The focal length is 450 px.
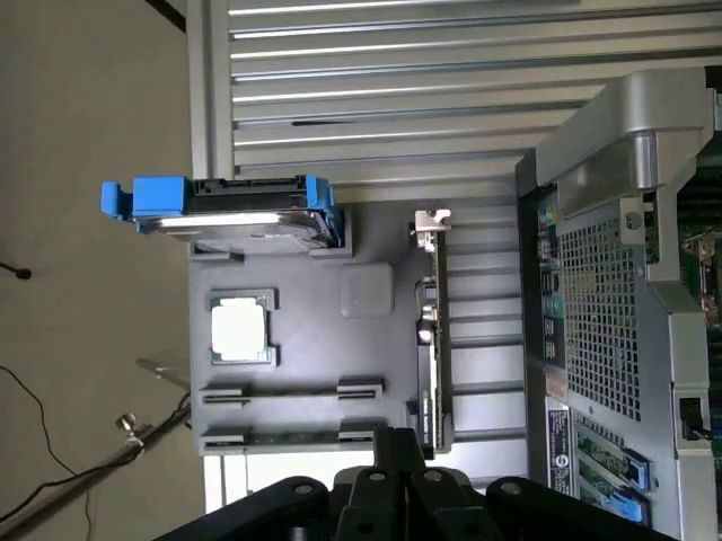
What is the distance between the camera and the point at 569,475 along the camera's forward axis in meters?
0.351

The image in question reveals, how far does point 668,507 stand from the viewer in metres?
0.210

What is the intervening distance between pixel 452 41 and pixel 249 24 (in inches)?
7.15

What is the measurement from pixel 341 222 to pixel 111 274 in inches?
44.84

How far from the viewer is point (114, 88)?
4.176 feet

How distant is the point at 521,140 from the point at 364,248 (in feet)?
0.545

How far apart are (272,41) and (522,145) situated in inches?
9.46

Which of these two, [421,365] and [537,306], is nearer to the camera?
[421,365]

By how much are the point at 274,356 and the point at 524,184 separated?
0.804 feet

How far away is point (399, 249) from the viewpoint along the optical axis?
37.1 centimetres

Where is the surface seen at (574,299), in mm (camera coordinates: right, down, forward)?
(147, 16, 304)

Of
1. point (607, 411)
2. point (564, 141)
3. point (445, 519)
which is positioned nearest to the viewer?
point (445, 519)

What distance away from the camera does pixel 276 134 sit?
39.0cm

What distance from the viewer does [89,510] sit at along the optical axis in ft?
3.939

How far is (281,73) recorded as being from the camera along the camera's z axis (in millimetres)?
393

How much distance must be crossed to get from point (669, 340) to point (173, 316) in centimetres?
121.7

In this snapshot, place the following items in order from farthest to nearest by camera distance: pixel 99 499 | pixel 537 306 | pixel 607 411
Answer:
1. pixel 99 499
2. pixel 537 306
3. pixel 607 411

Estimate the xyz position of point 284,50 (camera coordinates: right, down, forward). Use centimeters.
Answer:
(-6.7, -20.1, 39.4)

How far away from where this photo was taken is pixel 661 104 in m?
0.212

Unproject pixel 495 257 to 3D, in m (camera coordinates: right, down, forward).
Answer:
(0.116, -0.015, 0.378)

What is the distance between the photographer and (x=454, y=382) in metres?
0.375

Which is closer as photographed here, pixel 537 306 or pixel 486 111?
pixel 537 306

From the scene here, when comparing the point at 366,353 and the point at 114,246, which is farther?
the point at 114,246
